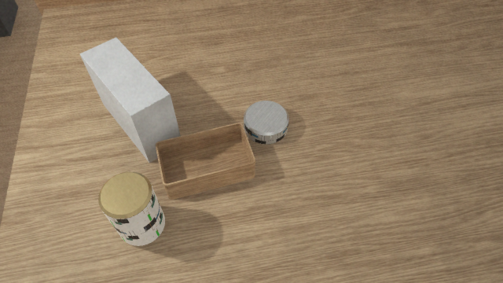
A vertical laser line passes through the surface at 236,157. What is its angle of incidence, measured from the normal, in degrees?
0

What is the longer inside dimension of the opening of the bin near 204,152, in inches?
5.9

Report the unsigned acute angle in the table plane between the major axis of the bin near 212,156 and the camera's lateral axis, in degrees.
17

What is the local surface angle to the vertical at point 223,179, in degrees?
0

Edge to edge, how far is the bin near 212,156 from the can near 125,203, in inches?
0.9

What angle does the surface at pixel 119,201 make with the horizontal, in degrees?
0

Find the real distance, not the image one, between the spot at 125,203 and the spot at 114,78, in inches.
8.8

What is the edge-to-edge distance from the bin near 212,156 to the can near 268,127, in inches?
0.5

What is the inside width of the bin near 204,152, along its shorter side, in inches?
3.3

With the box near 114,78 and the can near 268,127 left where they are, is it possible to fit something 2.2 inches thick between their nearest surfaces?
yes

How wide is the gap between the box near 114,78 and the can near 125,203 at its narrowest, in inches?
3.2

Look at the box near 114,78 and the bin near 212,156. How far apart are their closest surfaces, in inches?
0.2

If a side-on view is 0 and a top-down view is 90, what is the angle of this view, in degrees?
54

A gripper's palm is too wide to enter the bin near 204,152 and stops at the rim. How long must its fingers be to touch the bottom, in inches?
1.9

